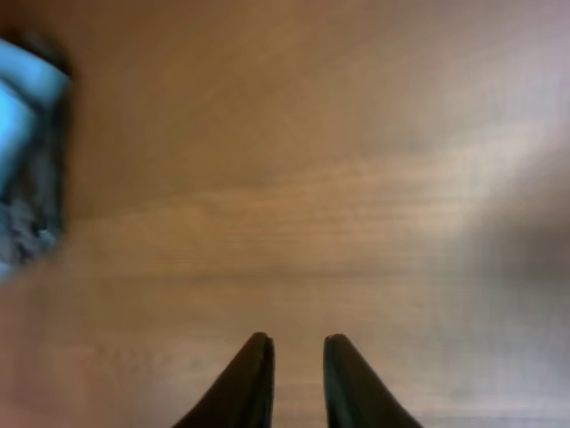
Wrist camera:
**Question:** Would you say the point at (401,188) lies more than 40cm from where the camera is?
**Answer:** no

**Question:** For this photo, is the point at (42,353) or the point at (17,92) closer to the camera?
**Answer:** the point at (17,92)

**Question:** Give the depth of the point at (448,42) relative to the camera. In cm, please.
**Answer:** 22.9cm

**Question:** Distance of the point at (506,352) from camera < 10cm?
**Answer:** no

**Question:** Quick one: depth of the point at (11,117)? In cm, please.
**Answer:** 40.2cm

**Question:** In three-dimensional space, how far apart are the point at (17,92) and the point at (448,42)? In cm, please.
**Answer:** 42.3cm

